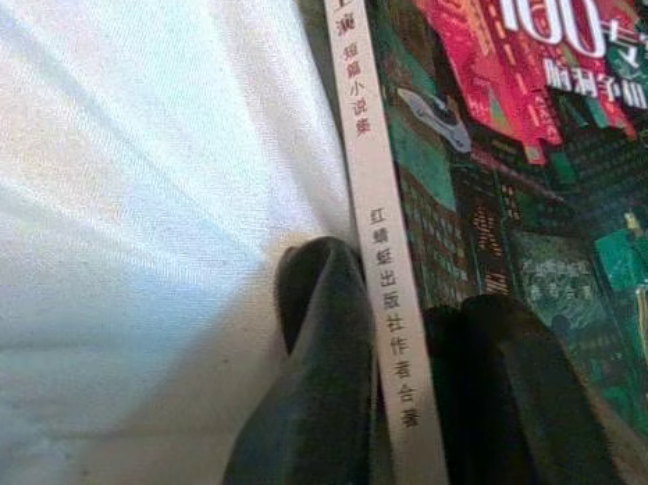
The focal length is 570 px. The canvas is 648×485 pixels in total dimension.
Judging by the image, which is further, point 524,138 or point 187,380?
point 524,138

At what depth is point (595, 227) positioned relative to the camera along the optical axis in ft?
0.46

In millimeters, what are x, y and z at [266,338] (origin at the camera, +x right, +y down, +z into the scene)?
(-9, 16, 93)

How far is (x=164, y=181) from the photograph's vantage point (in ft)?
0.31

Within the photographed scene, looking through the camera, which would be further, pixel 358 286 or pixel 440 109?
pixel 440 109

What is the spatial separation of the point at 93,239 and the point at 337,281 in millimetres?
37

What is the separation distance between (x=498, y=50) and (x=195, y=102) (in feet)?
0.26

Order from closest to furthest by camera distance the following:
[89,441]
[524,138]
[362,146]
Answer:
[89,441], [362,146], [524,138]

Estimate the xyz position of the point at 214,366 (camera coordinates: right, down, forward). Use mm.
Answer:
(-17, 19, 88)

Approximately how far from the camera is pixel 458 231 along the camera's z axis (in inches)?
4.39

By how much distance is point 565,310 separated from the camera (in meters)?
0.12

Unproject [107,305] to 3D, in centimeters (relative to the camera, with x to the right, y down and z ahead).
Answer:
(-3.0, 0.9, 8.2)

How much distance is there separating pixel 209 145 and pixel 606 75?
115 millimetres

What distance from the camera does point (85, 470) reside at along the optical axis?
78mm

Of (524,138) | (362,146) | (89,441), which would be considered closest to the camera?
(89,441)

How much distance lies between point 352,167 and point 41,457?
2.68 inches

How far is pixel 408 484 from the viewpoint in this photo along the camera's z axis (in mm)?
82

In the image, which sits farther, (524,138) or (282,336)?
(524,138)

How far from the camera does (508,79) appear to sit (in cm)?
13.8

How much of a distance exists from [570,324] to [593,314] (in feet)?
0.03

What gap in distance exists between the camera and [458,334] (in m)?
0.09

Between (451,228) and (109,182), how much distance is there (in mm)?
61

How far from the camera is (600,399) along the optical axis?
2.53 inches
